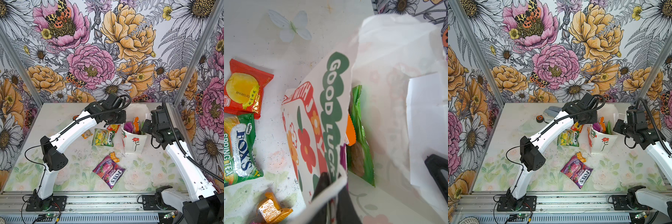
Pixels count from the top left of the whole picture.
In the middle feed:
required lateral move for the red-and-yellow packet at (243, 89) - Left.
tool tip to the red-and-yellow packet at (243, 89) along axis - 19.1 cm.
